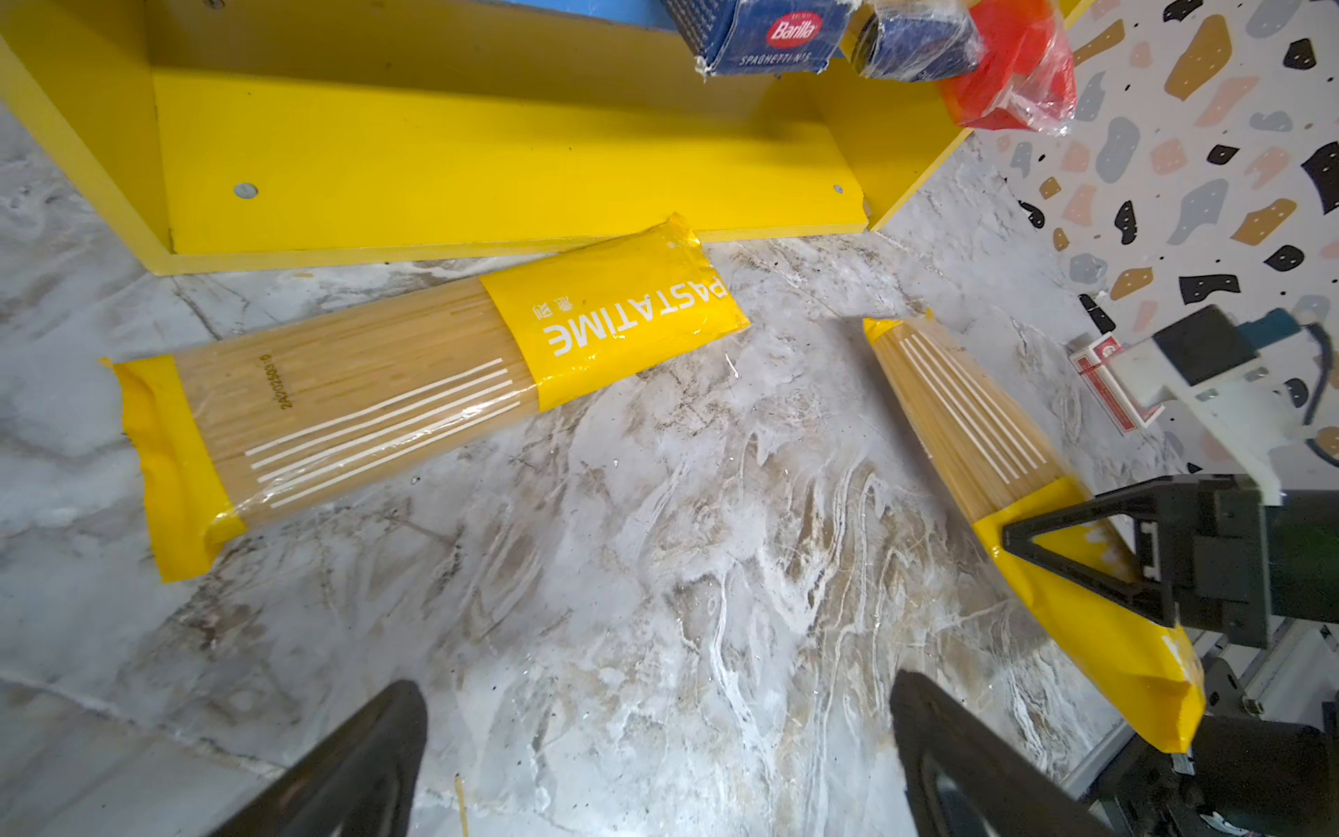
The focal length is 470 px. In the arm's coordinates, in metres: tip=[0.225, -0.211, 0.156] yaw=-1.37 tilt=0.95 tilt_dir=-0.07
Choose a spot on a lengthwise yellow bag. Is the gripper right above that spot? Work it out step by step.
Lengthwise yellow bag: at (290, 413)
Going straight down, the gripper lands at: (545, 692)
Gap right in the image ≈ -0.120 m
Gap up in the image ≈ 0.101 m
Image right, in the arm's axes = (cos(yaw), sin(yaw)) = (cos(-1.37), sin(-1.37)) = (0.199, -0.980)
Image up, in the arm's axes = (-sin(yaw), cos(yaw)) = (0.980, 0.199)
Move = gap right × image right + gap up × image up = -0.120 × (0.199, -0.980) + 0.101 × (0.980, 0.199) = (0.075, 0.138) m
New position = tip + move = (0.225, -0.211) + (0.075, 0.138) = (0.300, -0.073) m
Length of the move = √(0.075² + 0.138²) = 0.157 m
Lined up (within 0.02 m)? 0.157 ≥ 0.02, so no
